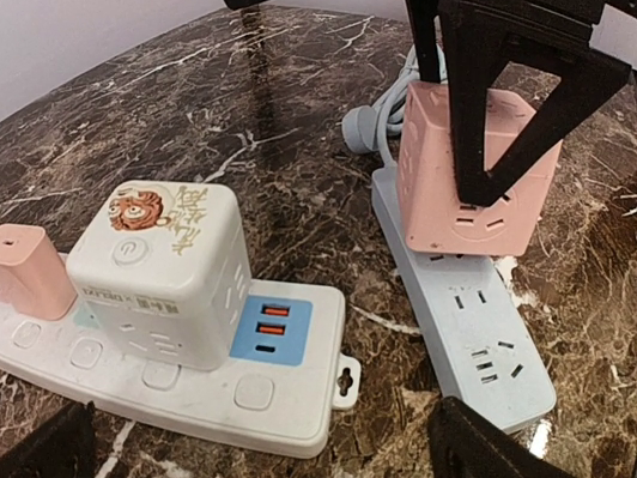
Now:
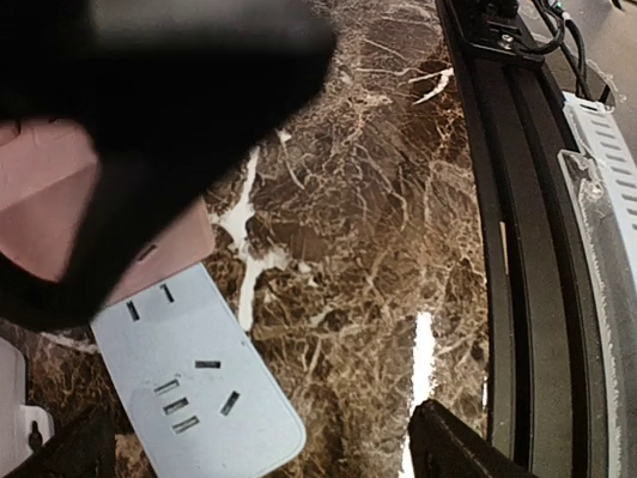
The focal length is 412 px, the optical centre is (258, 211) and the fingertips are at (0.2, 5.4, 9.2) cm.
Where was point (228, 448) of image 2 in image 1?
[512, 397]
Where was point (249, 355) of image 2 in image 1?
[530, 345]
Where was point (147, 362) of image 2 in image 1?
[468, 335]
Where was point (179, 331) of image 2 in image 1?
[488, 321]
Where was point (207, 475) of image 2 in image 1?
[498, 412]
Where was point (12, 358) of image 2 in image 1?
[344, 317]
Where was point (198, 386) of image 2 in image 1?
[499, 356]
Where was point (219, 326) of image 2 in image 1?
[513, 324]
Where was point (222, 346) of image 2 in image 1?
[514, 336]
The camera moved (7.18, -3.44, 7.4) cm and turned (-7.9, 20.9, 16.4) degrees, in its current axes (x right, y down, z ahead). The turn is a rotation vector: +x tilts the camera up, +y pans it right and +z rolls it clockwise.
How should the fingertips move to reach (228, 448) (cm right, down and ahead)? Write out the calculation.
In image 1: (512, 397)
Lens distortion: noticeable, but triangulation still works here
With the camera's turn undone = (512, 397) rotated by (7.9, -20.9, -16.4) degrees = (358, 266)
Shift in y = 266 − 448 = -182 px
Pixels from centre = 266 − 211 = 55 px
Depth = (focal length × move down − pixels from centre × move ahead) ÷ shift = (412 × (-3.44) − 55 × 7.4) ÷ (-182) = (-1417.28 − 407) ÷ (-182) = -1824.28 ÷ (-182) = 10.0 cm
Right of the camera ≈ -0.8 cm
Down from the camera ≈ 6.5 cm
Offset = (right, down, depth) − fingertips = (-0.8, 6.5, 10.0) − (0.2, 5.4, 9.2) = (-1.0, 1.1, 0.8) cm
Between the fingers? maybe
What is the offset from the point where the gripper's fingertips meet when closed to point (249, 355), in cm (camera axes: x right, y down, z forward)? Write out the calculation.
In image 1: (530, 345)
Lens distortion: noticeable, but triangulation still works here
With the camera's turn undone = (530, 345) rotated by (7.9, -20.9, -16.4) degrees = (361, 221)
Shift in y = 221 − 355 = -134 px
Pixels from centre = 221 − 211 = 10 px
Depth = (focal length × move down − pixels from centre × move ahead) ÷ shift = (412 × (-3.44) − 10 × 7.4) ÷ (-134) = (-1417.28 − 74) ÷ (-134) = -1491.28 ÷ (-134) = 11.1 cm
Right of the camera = (x − centre x) × depth ÷ focal length = (249 − 258) × 11.1 ÷ 412 = -0.2 cm
Down from the camera = (y − centre y) × depth ÷ focal length = (355 − 211) × 11.1 ÷ 412 = 3.9 cm
Offset = (right, down, depth) − fingertips = (-0.2, 3.9, 11.1) − (0.2, 5.4, 9.2) = (-0.4, -1.5, 1.9) cm
Between the fingers? no
